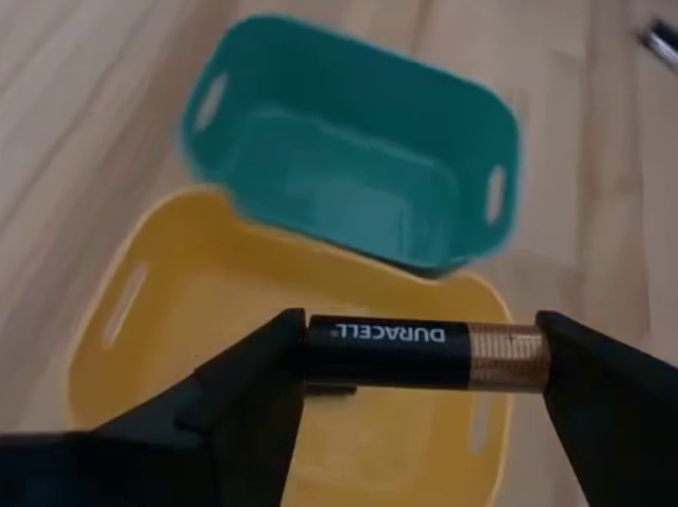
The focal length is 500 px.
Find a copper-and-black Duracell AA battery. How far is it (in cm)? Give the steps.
Position in the image: (364, 349)
Opposite edges: (425, 387), (428, 321)
Span in pixels = √((428 − 425)² + (387 − 321)²) = 66 px
Real span ≈ 1.3 cm
Distance = focal length × real span / span in pixels = 500 × 1.3 / 66 = 9.8 cm
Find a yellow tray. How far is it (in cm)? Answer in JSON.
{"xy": [398, 449], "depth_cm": 22.3}
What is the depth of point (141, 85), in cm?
27.9
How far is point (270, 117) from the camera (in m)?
0.29
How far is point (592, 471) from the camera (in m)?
0.08
